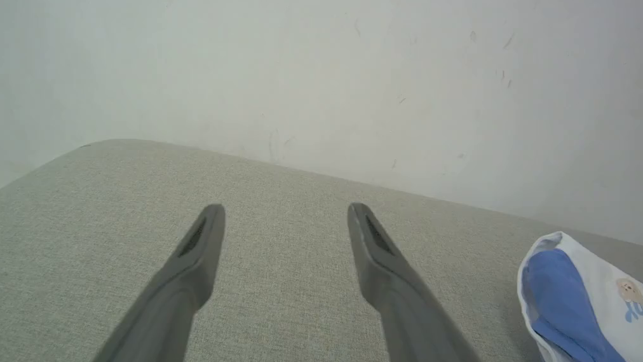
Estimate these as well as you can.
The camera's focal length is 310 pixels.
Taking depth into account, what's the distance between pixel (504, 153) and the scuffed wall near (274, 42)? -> Estimated: 495 millimeters.
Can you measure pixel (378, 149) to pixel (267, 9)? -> Close to 333 millimeters.
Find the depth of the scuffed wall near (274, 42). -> The scuffed wall near (274, 42) sits about 543 millimeters away.
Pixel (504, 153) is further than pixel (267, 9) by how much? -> Looks like 123 millimeters.
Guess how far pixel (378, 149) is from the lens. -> Somewhere near 643 millimeters.
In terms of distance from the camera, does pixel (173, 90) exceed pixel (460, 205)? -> Yes.
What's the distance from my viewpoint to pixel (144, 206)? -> Depth: 323 millimeters.
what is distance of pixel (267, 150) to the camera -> 651 millimeters from the camera.
